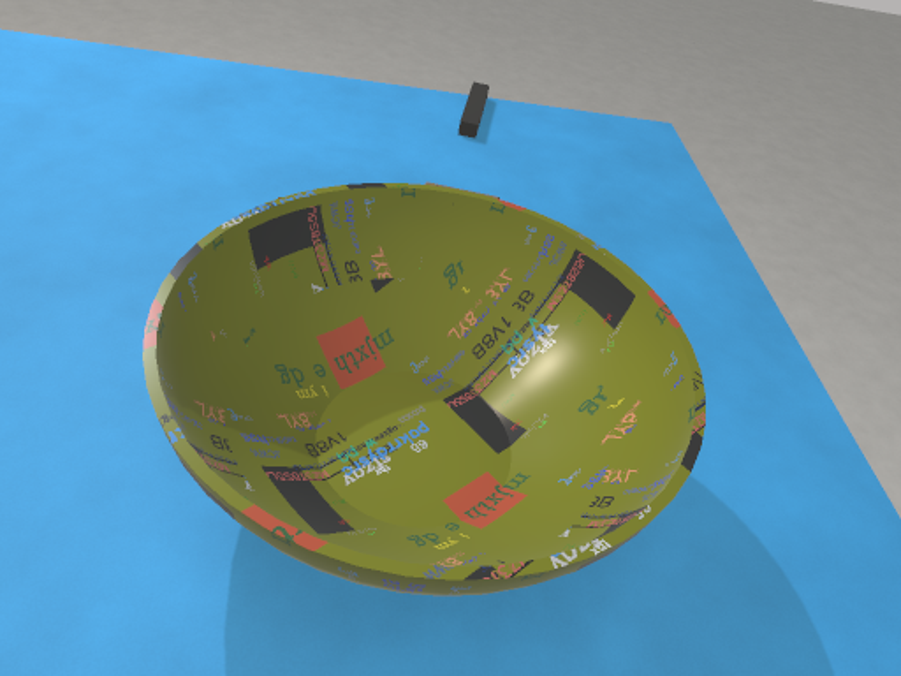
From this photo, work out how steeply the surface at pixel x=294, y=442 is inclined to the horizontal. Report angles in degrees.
~36 deg

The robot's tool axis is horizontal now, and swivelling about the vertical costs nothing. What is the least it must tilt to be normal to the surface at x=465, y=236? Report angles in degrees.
~27 deg

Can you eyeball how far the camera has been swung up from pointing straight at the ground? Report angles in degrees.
~48 deg

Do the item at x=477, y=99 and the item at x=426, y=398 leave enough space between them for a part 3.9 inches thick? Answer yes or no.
Yes

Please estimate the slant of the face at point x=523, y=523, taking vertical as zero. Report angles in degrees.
~51 deg

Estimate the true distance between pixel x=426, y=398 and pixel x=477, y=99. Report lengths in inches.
~11.6 inches

